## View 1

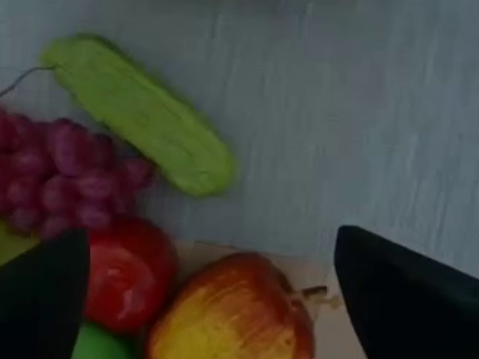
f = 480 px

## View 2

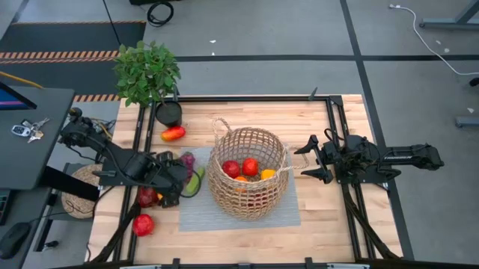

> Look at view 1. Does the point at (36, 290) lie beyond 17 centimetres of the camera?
Nope.
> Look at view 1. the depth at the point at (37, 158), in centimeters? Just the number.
23.6
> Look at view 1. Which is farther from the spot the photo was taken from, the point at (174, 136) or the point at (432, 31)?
point at (432, 31)
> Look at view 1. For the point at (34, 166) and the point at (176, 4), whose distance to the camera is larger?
point at (176, 4)
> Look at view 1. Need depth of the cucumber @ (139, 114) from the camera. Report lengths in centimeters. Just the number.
24.7
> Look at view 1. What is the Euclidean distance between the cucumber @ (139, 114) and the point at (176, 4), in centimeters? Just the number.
7.5
